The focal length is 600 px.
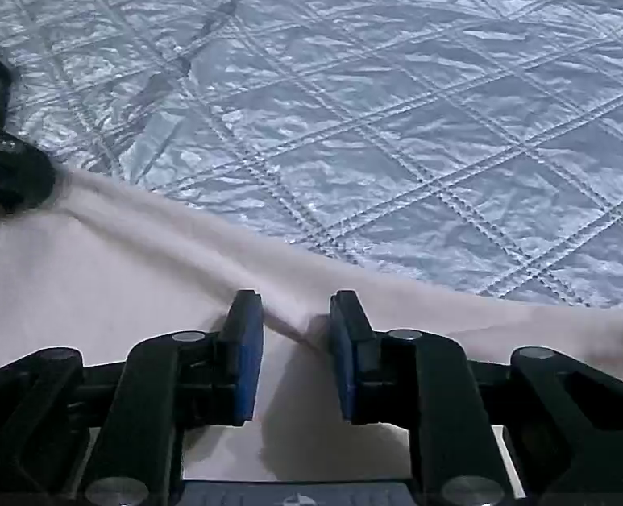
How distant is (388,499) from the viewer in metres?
0.059

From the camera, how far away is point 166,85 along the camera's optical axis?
275mm

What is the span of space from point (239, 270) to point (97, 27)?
0.773 ft

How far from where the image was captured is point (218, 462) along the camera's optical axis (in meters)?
0.136

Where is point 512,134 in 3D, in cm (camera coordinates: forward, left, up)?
(25.1, -8.9, 5.1)

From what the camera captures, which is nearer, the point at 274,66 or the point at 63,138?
the point at 63,138

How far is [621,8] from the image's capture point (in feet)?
1.167

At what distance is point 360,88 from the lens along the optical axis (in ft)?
0.906

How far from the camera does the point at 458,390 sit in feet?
0.269

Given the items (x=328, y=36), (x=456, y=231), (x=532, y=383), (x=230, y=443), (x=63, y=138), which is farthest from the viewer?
(x=328, y=36)

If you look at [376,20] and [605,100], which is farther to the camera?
[376,20]

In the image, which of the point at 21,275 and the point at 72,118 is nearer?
the point at 21,275

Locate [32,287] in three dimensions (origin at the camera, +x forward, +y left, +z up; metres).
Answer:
(0.167, 0.083, -0.012)

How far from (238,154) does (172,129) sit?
0.035 m

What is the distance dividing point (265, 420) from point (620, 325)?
0.319 ft

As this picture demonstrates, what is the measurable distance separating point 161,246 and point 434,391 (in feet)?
0.363

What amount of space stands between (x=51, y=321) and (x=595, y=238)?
18.6 centimetres

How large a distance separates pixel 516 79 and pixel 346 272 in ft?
0.583

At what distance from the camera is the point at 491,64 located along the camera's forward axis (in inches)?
11.68

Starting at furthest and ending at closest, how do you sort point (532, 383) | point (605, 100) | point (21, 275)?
point (605, 100) → point (21, 275) → point (532, 383)

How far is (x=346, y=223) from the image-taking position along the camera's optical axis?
21.0 cm

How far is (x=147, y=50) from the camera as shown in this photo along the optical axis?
0.992 feet

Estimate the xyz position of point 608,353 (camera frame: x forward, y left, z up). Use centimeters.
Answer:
(14.5, -7.8, -2.8)
